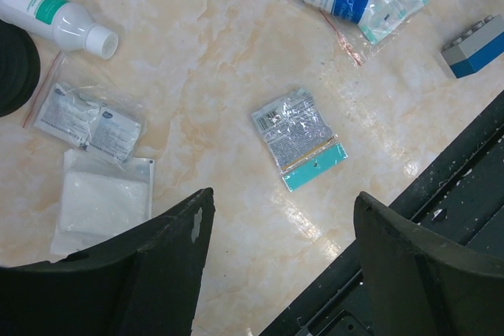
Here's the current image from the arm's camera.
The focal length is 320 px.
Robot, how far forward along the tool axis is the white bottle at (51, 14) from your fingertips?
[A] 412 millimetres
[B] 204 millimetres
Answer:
[B] 204 millimetres
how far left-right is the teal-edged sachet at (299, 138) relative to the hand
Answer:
Right by 20 millimetres.
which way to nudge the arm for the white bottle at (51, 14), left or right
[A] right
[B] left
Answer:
[B] left
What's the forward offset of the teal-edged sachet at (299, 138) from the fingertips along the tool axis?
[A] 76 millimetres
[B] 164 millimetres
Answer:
[B] 164 millimetres
